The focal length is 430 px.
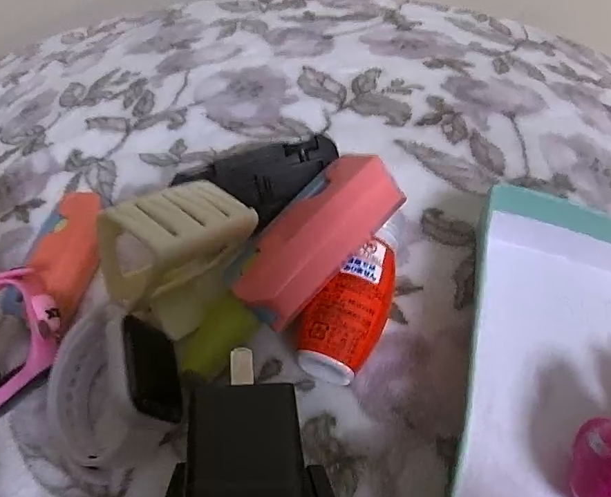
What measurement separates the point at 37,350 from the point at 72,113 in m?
0.226

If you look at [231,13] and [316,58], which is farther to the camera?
[231,13]

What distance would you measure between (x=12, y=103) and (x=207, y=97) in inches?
9.43

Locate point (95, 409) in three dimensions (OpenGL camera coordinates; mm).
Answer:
(-82, -60, -143)

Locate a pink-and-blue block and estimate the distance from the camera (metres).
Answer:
(319, 237), 0.140 metres

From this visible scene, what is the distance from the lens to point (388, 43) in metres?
0.290

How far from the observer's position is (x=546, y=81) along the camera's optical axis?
0.260 meters

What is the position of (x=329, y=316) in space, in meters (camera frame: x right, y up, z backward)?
(0.008, -0.022, -0.139)

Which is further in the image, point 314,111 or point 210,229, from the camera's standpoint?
point 314,111

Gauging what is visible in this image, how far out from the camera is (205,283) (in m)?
0.154

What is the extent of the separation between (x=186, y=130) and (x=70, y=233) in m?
0.098

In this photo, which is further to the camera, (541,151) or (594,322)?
(541,151)

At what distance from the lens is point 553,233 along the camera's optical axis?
15.9 centimetres

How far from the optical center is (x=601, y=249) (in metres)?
0.154

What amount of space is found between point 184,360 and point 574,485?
0.140 metres

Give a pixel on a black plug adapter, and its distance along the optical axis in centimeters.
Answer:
(242, 472), 8.2 centimeters

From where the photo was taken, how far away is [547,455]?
0.388 ft

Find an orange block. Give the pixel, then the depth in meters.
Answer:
(67, 254), 0.166 meters

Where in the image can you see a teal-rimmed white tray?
(489,265)

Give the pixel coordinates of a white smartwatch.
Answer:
(126,382)

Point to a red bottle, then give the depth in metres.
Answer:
(350, 306), 0.141 metres

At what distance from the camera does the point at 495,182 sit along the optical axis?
0.196m

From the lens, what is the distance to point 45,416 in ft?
0.465
